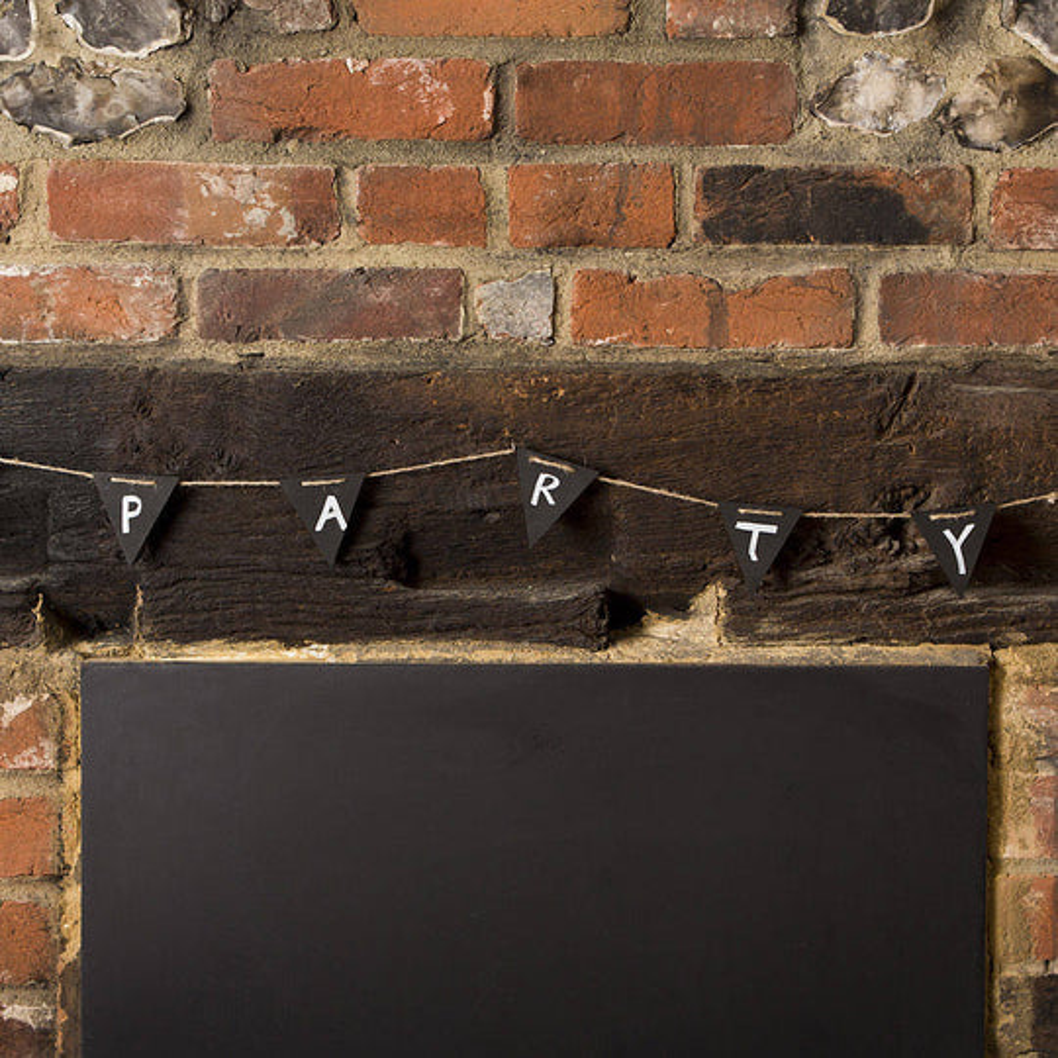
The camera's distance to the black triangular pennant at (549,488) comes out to four feet.
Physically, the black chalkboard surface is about two feet in length.
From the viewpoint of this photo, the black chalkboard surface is four feet away.
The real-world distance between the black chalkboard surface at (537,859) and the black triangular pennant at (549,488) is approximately one foot.
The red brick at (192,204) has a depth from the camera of four feet.
